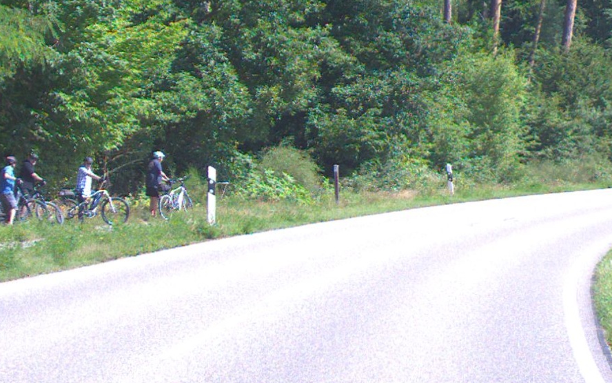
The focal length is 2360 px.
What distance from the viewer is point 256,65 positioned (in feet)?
219

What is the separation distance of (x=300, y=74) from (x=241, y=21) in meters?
2.52

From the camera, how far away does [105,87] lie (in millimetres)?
58885

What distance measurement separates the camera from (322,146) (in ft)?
249

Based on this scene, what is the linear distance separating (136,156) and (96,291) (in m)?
43.1

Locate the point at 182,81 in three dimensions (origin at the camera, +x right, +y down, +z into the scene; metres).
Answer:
(-3.51, -3.10, 66.98)

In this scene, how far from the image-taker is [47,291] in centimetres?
2380

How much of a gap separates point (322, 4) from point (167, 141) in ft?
26.8

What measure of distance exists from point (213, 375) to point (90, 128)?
4446 centimetres

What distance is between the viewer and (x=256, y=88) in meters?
66.4

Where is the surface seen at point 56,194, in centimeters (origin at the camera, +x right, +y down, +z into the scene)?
(-555, 8, 5273)

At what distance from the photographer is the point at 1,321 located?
64.9ft

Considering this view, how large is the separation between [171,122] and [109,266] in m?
37.2

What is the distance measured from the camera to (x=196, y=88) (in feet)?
214

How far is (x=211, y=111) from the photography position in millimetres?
64719

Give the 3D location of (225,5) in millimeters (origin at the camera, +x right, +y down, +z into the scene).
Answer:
(-2306, -5282, 67864)

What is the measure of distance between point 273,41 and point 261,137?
3890 millimetres

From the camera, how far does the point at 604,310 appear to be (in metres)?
22.1
